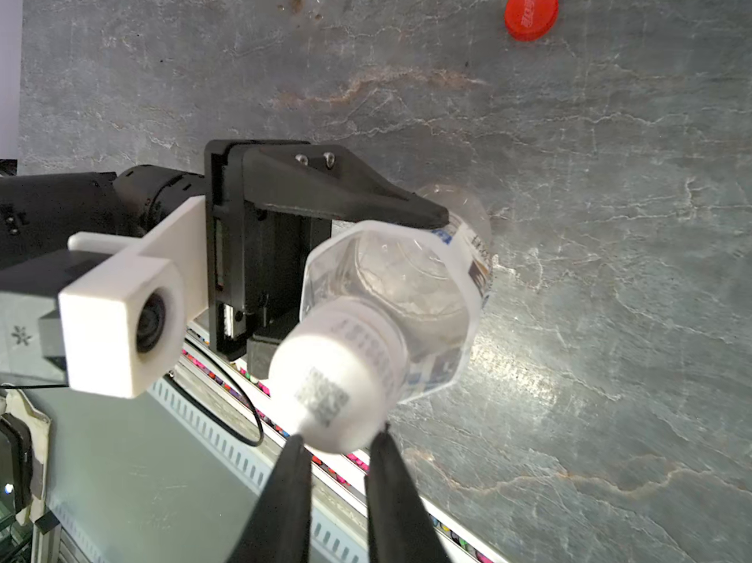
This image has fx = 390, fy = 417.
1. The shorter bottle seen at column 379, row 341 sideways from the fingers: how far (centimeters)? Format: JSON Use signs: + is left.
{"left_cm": -1.0}
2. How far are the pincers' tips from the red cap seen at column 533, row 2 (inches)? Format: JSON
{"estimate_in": 10.1}
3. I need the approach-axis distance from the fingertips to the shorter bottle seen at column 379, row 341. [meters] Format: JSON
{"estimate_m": 0.013}
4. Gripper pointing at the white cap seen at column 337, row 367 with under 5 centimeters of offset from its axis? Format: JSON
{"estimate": true}
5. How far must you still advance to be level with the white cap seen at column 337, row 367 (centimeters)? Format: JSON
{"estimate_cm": 0.6}
